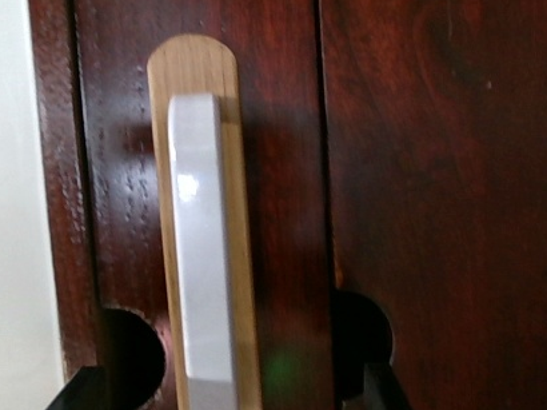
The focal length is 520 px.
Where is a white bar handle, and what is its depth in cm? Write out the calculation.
Position in the image: (204, 302)
Edge pixels: (181, 299), (232, 296)
Size in the image = √((232 − 181)² + (299 − 296)²) = 51 px
Real size ≈ 1.4 cm
Depth = focal length × real size ÷ size in the image = 520 × 1.4 ÷ 51 = 14.3 cm
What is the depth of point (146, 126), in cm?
16.9
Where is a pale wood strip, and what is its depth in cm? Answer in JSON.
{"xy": [195, 67], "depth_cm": 16.5}
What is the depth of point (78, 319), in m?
0.174
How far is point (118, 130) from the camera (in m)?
0.169
